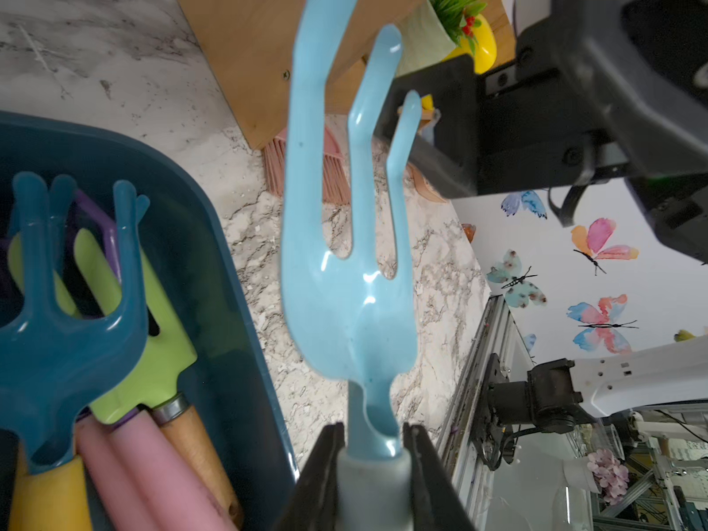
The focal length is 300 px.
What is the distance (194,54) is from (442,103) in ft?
0.880

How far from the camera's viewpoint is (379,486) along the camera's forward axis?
6.3cm

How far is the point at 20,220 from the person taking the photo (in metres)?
0.135

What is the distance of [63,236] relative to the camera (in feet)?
0.543

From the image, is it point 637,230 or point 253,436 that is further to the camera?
point 637,230

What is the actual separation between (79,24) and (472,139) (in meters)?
0.288

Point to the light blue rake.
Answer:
(345, 299)

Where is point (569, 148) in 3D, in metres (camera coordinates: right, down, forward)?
(0.090, -0.046, 0.121)

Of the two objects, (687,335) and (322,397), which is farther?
(687,335)

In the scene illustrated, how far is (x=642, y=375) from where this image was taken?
339mm

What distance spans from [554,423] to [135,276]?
506mm

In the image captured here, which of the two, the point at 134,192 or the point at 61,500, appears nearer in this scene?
the point at 61,500

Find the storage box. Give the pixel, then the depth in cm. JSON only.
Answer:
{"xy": [225, 276], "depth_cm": 18.3}

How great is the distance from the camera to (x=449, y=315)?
0.523 meters

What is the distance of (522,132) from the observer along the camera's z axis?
136 millimetres

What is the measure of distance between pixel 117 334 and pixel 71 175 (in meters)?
0.085

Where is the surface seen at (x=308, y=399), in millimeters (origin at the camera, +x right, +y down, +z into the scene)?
(-41, 115, 274)

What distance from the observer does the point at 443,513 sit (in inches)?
2.05

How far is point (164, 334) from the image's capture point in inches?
7.50
